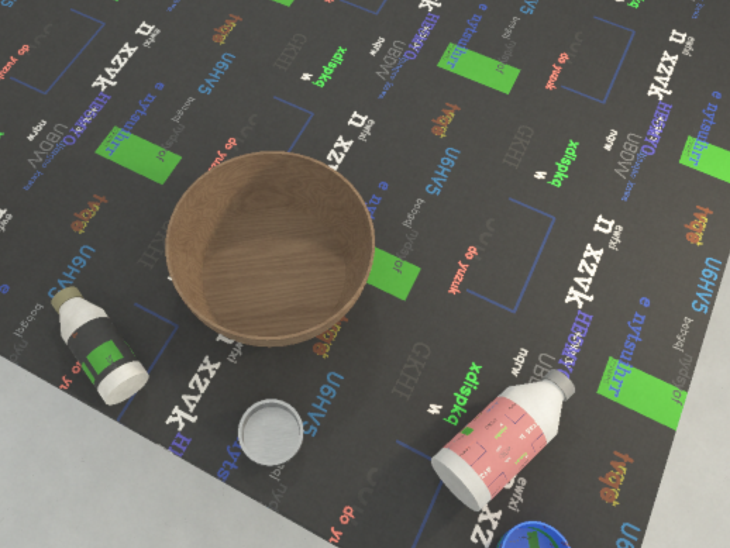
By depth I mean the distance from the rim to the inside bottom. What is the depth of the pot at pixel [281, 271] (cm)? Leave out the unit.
7.7
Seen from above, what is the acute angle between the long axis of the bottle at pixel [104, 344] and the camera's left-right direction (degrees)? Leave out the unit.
50
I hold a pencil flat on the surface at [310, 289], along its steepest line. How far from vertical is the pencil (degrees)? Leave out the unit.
90
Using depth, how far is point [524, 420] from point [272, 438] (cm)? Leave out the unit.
24.1
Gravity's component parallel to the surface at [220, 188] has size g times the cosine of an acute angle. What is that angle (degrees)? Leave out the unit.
13
